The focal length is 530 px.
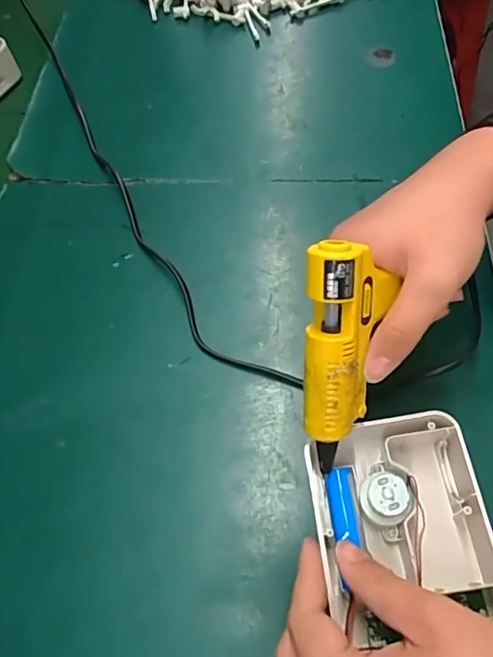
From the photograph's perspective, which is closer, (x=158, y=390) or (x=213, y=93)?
(x=158, y=390)

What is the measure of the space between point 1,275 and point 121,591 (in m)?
0.268

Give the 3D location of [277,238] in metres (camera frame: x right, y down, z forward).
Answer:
(0.028, -0.079, 0.453)

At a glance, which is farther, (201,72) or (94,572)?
(201,72)

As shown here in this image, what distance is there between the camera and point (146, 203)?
48.4 centimetres

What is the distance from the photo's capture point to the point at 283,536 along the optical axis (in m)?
0.345

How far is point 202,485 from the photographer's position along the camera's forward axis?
36.4cm

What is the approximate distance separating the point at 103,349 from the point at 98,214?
0.140 metres

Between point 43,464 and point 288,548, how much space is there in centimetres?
17.6

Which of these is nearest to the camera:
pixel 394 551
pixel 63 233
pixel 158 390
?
pixel 394 551

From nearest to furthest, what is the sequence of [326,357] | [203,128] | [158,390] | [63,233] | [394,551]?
[326,357], [394,551], [158,390], [63,233], [203,128]

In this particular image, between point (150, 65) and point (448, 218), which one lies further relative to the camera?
point (150, 65)

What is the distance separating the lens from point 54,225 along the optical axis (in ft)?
1.568

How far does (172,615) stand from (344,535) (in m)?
0.116

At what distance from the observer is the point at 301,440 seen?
14.62 inches

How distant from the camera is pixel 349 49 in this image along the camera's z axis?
562mm

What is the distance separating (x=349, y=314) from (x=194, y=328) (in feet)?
0.535

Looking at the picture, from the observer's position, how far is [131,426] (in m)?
0.387

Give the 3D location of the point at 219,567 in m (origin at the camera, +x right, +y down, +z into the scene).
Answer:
(-0.015, 0.150, 0.341)

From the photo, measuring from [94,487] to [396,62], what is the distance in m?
0.513

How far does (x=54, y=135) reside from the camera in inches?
20.68

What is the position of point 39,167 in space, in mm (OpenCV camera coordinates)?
(-192, -153, 508)

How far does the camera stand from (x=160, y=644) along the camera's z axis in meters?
0.324
